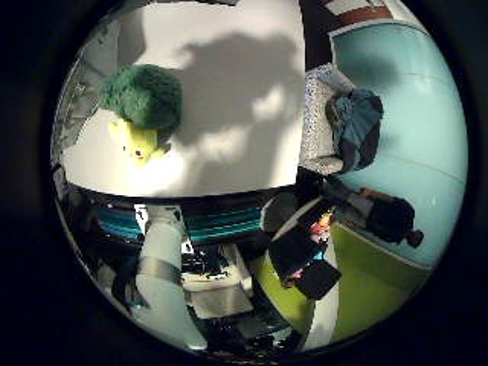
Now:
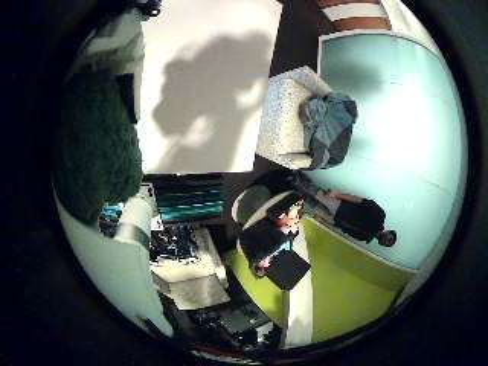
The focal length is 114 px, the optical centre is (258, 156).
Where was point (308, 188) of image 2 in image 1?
[341, 192]
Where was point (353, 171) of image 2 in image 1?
[380, 171]
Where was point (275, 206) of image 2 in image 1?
[306, 214]
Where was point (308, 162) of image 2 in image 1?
[340, 165]
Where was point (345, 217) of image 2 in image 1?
[377, 219]
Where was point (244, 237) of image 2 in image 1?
[274, 248]
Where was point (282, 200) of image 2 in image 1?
[313, 207]
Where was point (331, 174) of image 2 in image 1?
[362, 175]
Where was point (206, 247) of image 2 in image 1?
[234, 261]
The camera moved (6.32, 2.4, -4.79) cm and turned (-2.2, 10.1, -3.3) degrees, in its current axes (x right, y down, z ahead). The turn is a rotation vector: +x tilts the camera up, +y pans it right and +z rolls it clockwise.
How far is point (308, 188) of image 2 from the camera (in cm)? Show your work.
Same point in image 1: (341, 192)
Lens distortion: too large to triangulate
Depth by eye ≈ 129.2 cm
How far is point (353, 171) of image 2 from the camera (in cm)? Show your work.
Same point in image 1: (380, 171)
Lens distortion: too large to triangulate
Depth by eye ≈ 131.5 cm
